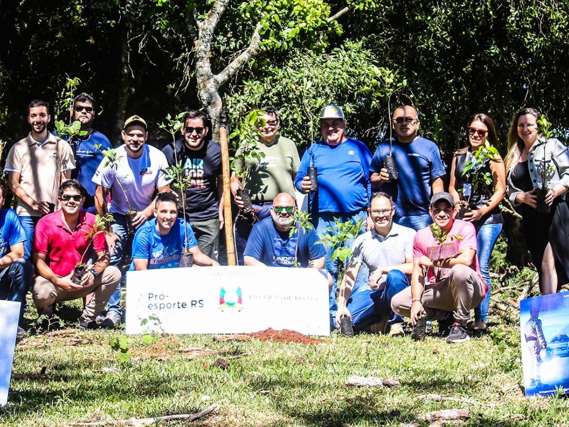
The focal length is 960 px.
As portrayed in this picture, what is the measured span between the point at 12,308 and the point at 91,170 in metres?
4.63

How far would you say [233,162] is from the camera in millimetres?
10085

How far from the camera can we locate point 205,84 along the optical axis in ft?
38.5

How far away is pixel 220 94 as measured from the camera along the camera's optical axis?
483 inches

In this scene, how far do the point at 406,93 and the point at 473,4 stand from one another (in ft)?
6.45

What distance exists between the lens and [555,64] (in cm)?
1779

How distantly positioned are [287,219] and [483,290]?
1.99 m

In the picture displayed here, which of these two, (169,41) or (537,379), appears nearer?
(537,379)

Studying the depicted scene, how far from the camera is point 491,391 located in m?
6.35

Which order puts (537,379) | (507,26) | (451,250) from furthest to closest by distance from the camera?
(507,26) > (451,250) > (537,379)

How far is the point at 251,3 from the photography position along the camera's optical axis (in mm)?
12331

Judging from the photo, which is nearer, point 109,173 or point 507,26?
point 109,173

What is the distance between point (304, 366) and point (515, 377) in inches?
59.4

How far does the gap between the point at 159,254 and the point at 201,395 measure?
3758mm

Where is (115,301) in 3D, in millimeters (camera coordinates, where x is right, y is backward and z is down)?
(-1733, -9854, 902)

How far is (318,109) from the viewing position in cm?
1433

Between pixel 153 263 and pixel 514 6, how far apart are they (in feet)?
32.2

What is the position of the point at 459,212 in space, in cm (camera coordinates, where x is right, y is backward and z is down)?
(168, -932, -1)

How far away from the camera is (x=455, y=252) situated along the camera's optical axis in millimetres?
8533

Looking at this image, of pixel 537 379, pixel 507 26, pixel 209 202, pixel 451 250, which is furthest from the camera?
pixel 507 26

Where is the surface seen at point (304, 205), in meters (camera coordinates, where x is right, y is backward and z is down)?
(0.21, -9.91, -0.09)

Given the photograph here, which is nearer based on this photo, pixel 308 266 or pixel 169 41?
pixel 308 266

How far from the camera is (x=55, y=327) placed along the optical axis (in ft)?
31.1
